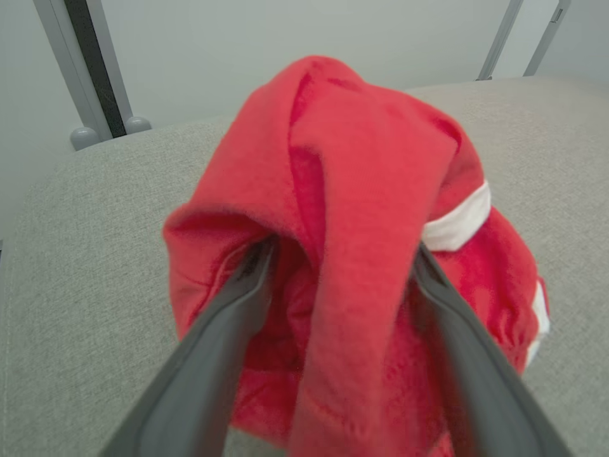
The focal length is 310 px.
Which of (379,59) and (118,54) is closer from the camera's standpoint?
(118,54)

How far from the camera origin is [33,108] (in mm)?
478

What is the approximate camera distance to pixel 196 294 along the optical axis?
0.313 ft

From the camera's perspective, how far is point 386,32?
2.287ft

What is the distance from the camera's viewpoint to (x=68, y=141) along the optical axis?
1.743ft

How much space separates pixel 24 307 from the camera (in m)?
0.194

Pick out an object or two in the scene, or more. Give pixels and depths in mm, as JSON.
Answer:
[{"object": "seat", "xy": [604, 190], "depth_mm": 255}]

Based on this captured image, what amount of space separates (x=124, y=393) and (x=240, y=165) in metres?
0.129

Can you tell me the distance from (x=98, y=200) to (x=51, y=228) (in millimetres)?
35

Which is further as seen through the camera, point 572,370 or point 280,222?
point 572,370

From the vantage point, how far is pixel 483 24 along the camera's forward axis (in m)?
0.837

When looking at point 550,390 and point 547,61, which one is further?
point 547,61

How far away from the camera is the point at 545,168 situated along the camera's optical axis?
0.898ft

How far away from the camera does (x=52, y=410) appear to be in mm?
150

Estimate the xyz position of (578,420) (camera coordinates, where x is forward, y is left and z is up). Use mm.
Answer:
(130, -132, -94)

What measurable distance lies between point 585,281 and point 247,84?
623mm

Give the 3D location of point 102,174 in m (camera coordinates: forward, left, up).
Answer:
(0.267, 0.163, 0.044)

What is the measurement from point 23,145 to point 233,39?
1.214 feet
